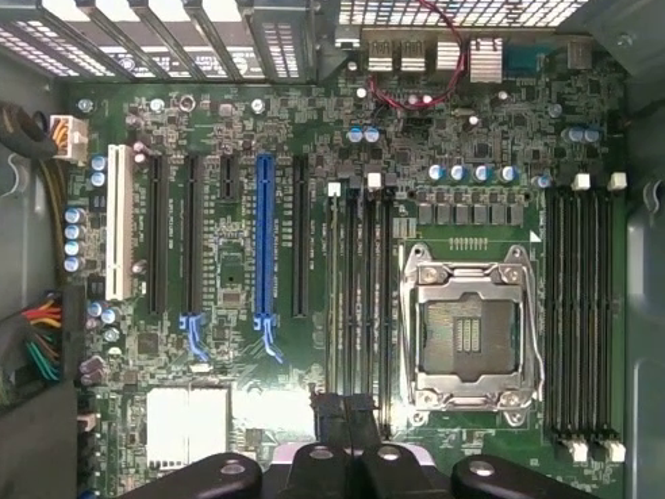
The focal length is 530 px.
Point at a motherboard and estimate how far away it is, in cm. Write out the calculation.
Position in the image: (289, 244)
Endpoints: (72, 278), (622, 278)
Size in the image = 622 - 72 = 550 px
Actual size ≈ 31.6 cm
Depth = focal length * actual size / size in the image = 530 * 31.6 / 550 = 30.5 cm
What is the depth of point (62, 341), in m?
0.282
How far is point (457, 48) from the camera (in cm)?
27.8
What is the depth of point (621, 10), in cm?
22.8
